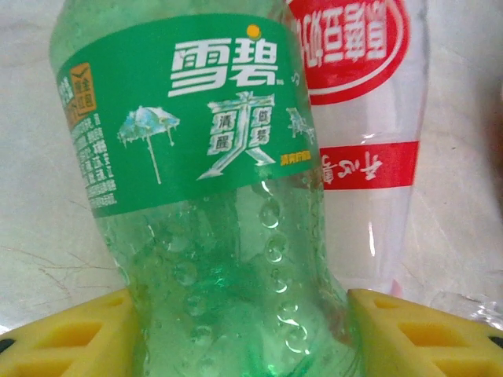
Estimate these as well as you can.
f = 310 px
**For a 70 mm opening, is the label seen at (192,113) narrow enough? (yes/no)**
yes

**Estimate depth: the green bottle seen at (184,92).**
58 mm

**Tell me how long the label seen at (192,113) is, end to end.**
54 mm

